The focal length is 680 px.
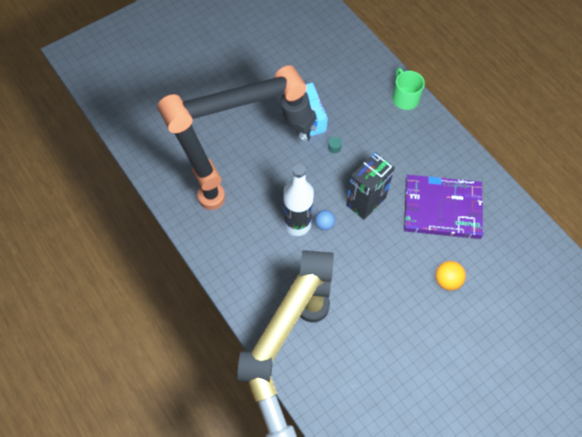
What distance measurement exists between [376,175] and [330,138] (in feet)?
0.891

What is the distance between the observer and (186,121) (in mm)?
1505

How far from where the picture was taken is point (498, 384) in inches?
66.99

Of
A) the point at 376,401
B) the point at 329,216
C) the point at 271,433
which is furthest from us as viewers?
the point at 329,216

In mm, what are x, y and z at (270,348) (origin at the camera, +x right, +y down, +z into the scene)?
(-46, 291, 1525)

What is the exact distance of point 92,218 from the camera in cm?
263.3

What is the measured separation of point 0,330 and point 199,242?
1.033 meters

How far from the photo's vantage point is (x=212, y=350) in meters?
2.411

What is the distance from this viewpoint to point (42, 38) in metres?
3.018

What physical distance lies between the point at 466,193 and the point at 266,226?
569 millimetres

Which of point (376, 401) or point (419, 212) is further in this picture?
point (419, 212)

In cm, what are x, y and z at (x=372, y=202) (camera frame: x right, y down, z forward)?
(22.0, -4.3, 183.6)

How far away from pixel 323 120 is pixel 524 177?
3.740ft

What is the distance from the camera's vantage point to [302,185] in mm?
1666

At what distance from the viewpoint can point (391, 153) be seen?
1994 millimetres

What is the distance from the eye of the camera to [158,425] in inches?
90.41

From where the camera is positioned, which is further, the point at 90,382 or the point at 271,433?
the point at 90,382

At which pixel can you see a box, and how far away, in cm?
(444, 207), 188.8 cm
